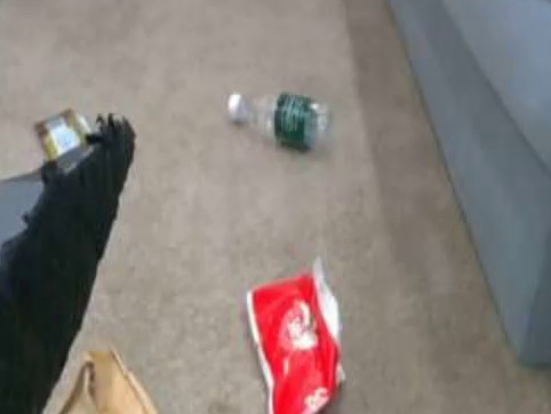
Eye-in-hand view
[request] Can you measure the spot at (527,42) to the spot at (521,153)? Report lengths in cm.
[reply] It's about 10.2 centimeters.
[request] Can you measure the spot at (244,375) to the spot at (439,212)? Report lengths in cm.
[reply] It's about 36.6 centimeters.
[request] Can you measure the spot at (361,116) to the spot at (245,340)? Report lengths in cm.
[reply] It's about 47.2 centimeters.
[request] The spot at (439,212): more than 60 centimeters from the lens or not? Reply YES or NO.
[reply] YES
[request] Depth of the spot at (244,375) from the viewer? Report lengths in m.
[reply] Roughly 0.607 meters from the viewpoint.
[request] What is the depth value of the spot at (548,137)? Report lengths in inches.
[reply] It's about 19.4 inches away.
